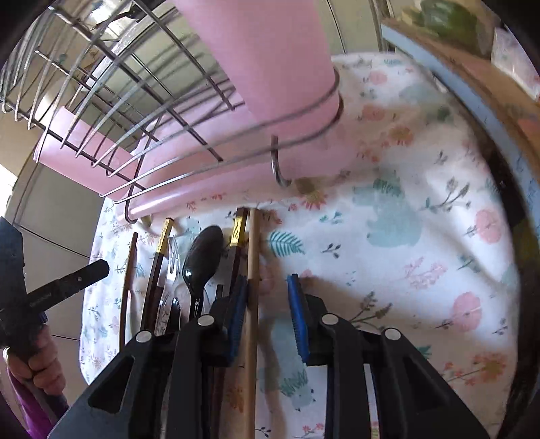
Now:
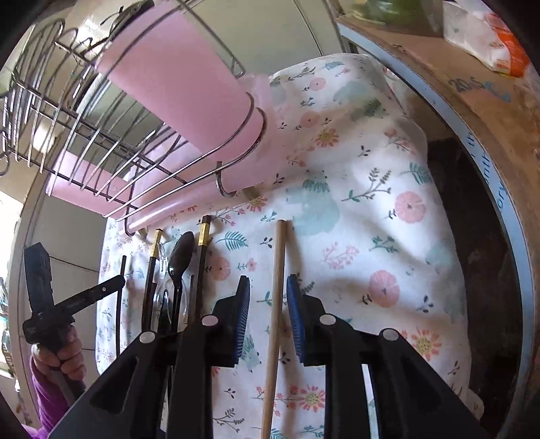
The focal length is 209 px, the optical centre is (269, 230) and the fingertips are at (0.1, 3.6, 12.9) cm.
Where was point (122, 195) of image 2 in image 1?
[126, 170]
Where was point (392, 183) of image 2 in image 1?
[471, 198]
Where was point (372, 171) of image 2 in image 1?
[449, 181]
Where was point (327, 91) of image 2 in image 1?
[391, 87]
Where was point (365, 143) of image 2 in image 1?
[441, 150]
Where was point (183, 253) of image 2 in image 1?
[206, 253]
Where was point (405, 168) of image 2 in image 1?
[482, 183]
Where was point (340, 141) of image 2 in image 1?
[415, 143]
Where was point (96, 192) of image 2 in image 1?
[94, 161]
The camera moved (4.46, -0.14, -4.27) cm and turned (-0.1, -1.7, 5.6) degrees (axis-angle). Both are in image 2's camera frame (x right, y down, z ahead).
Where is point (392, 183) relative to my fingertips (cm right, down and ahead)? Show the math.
Match in image 1: (471, 198)
Lens distortion: too large to triangulate
Depth: about 12.3 cm
Right of the camera: about 8.5 cm
Down from the camera: about -3.2 cm
From the fingertips = (right, down, depth) - fingertips = (8.5, -3.2, 12.3) - (0.1, 3.6, 12.9) = (8.4, -6.8, -0.6) cm
Between the fingers? no
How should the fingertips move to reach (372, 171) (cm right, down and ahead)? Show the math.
Match in image 1: (449, 181)
Lens distortion: too large to triangulate
Depth: about 13.6 cm
Right of the camera: about 7.6 cm
Down from the camera: about -4.3 cm
From the fingertips = (right, down, depth) - fingertips = (7.6, -4.3, 13.6) - (0.1, 3.6, 12.9) = (7.5, -7.9, 0.7) cm
Between the fingers? no
